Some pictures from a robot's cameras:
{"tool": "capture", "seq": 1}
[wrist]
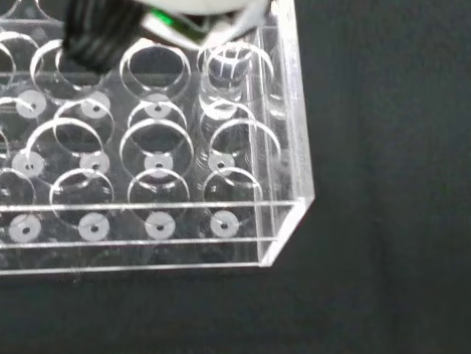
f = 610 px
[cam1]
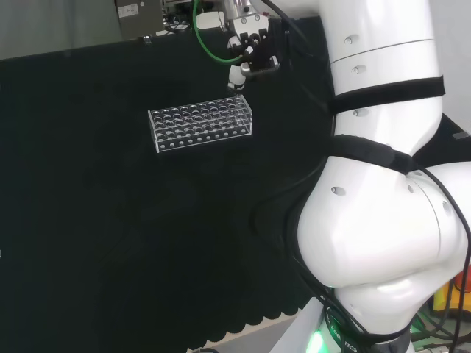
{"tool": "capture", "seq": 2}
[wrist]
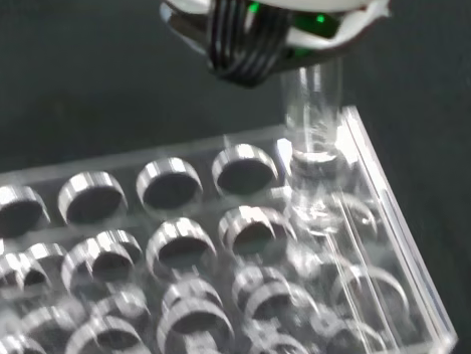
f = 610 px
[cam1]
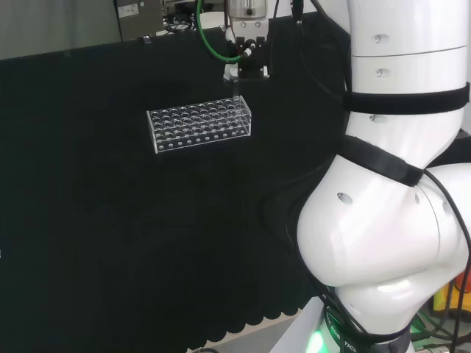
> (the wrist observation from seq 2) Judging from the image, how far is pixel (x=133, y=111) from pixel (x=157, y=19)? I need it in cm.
6.9 centimeters.
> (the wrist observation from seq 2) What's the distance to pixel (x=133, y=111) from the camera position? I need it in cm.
30.8 centimeters.
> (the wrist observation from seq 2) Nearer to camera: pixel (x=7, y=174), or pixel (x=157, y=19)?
Pixel (x=7, y=174).
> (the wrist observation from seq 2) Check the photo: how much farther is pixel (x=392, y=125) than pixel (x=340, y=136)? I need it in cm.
10.2 centimeters.
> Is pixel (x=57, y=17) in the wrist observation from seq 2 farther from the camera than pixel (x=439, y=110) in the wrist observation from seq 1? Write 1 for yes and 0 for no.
1
